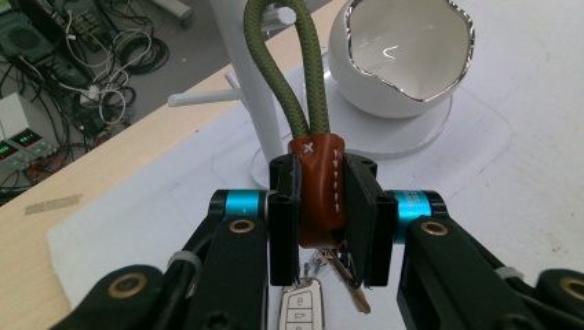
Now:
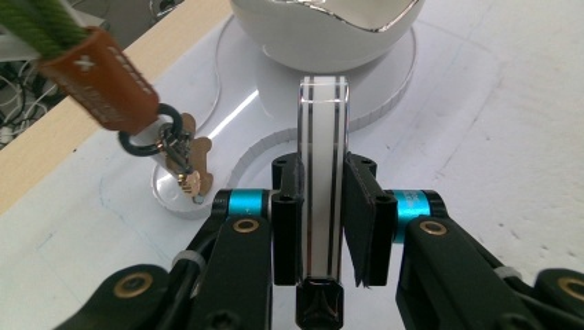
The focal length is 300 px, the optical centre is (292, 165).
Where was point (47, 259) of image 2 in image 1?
[174, 199]
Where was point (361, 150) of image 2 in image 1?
[392, 174]
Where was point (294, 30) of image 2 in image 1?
[367, 90]
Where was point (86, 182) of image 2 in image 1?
[202, 154]
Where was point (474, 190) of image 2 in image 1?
[467, 218]
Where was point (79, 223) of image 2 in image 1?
[196, 181]
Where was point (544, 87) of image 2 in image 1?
[541, 157]
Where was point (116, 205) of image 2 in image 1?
[221, 174]
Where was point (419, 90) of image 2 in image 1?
[446, 140]
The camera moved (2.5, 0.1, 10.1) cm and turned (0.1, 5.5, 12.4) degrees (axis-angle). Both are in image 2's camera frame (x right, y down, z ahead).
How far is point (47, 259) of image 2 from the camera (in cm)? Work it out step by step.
Same point in image 1: (174, 199)
Lens distortion: small
Without the rotation = (174, 199) rotated by (-0.1, -5.5, -12.4) degrees = (150, 230)
Disparity in x = 150 - 47 = 103 px
Pixels from centre = 150 - 292 = -142 px
Depth = (focal length × move right - pixels from centre × move ahead) / disparity = (300 × 2.5 - (-142) × 10.1) / 103 = (750 - (-1434.2)) / 103 = 2184.2 / 103 = 21.2 cm
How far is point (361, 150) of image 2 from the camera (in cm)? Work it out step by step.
Same point in image 1: (392, 174)
Lens distortion: small
Without the rotation = (392, 174) rotated by (-0.1, -5.5, -12.4) degrees = (361, 156)
Disparity in y = 156 - 150 = 6 px, too small to triangulate
Depth by eye ≈ 21.8 cm
